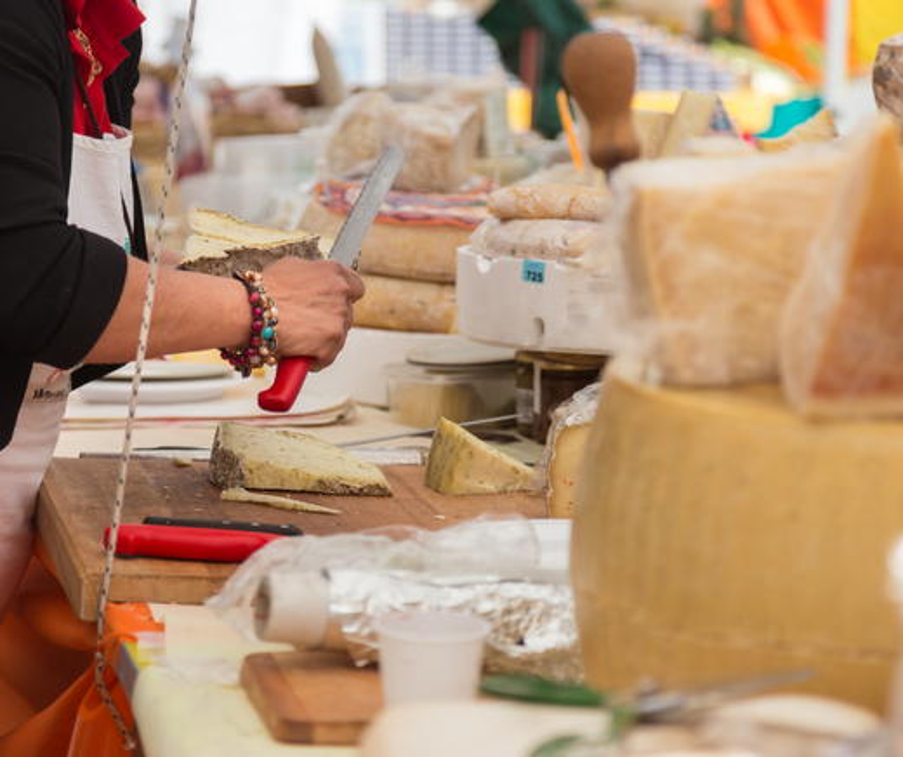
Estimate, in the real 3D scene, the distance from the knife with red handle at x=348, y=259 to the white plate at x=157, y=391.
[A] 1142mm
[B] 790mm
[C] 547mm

[C]

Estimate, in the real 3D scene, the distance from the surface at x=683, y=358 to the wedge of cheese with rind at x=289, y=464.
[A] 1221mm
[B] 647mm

[B]

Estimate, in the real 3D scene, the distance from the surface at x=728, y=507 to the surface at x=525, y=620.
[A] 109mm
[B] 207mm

[B]

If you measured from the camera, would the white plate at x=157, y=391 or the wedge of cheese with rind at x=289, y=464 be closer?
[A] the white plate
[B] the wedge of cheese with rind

[B]

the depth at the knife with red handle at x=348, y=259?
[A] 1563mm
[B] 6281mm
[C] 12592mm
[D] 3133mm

[A]

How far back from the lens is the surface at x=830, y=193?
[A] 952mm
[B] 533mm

[A]

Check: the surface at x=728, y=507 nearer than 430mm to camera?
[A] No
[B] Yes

[A]

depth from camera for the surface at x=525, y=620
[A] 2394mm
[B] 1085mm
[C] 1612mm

[B]

